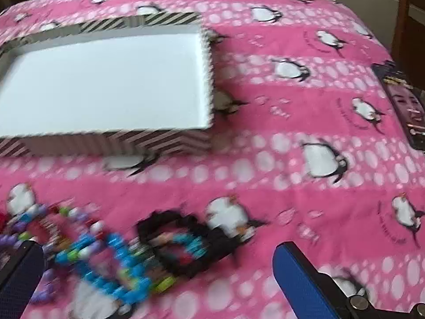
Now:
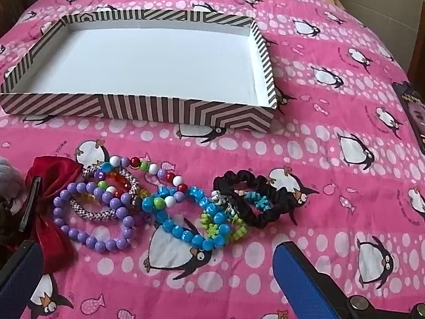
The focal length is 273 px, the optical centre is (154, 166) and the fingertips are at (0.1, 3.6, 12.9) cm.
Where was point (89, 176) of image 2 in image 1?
[14, 226]
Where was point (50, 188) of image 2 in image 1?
out of view
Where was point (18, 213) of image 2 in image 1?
out of view
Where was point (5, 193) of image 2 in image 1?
out of view
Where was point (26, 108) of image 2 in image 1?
out of view
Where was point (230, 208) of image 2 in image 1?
[152, 258]
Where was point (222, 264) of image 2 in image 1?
[147, 318]
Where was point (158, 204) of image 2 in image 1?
[72, 258]
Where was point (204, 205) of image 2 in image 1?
[121, 256]
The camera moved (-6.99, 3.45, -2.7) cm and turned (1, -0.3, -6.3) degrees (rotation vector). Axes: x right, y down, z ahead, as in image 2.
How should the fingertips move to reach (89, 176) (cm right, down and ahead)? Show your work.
Same point in image 1: (14, 226)
Lens distortion: too large to triangulate
Estimated depth: about 24.2 cm
Right of the camera = (x - centre x) * depth / focal length = (89 - 154) * 24.2 / 273 = -5.8 cm
Down from the camera = (y - centre y) * depth / focal length = (176 - 166) * 24.2 / 273 = 0.9 cm
From the fingertips = (right, down, depth) - fingertips = (-5.8, 0.9, 24.2) - (0.1, 3.6, 12.9) = (-5.9, -2.7, 11.3) cm
Between the fingers? no
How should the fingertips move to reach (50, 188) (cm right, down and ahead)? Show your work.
Same point in image 1: out of view, so can't triangulate
Estimated depth: about 23.2 cm
Right of the camera: about -9.3 cm
Down from the camera: about 2.0 cm
From the fingertips = (right, down, depth) - fingertips = (-9.3, 2.0, 23.2) - (0.1, 3.6, 12.9) = (-9.4, -1.6, 10.3) cm
Between the fingers? no
